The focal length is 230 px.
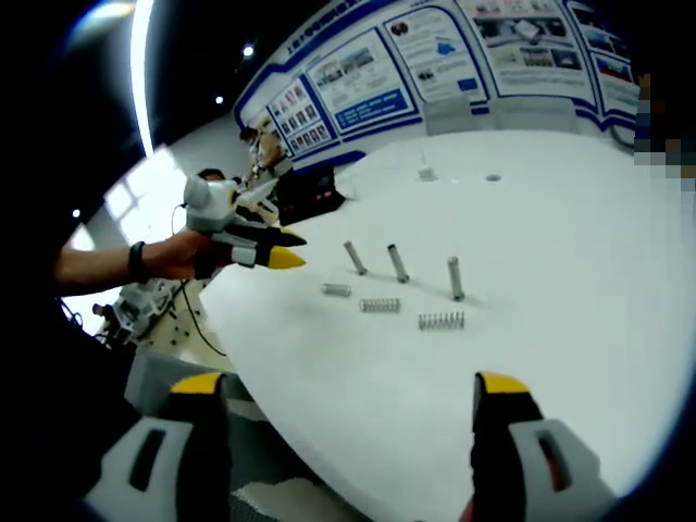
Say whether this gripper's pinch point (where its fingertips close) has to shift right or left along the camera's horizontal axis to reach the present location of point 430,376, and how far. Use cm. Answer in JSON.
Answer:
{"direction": "right", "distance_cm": 7.1}

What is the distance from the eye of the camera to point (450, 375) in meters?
0.183

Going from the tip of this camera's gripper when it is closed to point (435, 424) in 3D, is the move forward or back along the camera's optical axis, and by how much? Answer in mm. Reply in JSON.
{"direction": "forward", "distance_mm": 29}

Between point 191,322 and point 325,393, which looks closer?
point 325,393

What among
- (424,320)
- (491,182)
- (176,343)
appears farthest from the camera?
(176,343)

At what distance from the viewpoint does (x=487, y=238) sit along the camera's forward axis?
0.965 ft

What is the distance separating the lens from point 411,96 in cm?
171.0

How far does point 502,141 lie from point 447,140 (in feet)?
0.865

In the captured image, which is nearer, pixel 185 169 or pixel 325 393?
pixel 325 393

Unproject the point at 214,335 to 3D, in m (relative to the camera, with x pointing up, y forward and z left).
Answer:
(-0.628, 1.823, 1.297)

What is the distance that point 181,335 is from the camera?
2.130 m

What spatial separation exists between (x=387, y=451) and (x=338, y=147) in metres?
3.217

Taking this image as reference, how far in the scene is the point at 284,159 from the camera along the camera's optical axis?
2.331 m

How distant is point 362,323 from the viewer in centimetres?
28.2

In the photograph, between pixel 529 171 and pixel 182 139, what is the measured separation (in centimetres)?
496.3

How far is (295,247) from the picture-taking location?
21.52 inches

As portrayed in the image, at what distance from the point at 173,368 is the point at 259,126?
4.347 meters

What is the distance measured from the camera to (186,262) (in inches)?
10.22

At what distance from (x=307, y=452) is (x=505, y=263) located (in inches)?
12.54

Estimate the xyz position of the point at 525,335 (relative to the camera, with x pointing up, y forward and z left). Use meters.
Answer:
(-0.066, 0.171, -0.173)

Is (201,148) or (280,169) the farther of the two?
(201,148)

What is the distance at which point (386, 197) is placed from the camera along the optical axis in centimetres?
55.1

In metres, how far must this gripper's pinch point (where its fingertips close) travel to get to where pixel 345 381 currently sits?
0.119

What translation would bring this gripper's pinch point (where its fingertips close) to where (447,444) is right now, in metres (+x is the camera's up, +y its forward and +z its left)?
(-0.083, 0.010, -0.075)

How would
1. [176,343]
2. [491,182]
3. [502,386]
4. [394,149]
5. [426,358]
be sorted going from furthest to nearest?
[176,343] > [394,149] > [491,182] > [426,358] > [502,386]

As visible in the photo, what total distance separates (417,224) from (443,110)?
1781 mm

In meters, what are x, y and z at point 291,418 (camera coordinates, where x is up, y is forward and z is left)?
(-0.167, 0.211, 0.067)
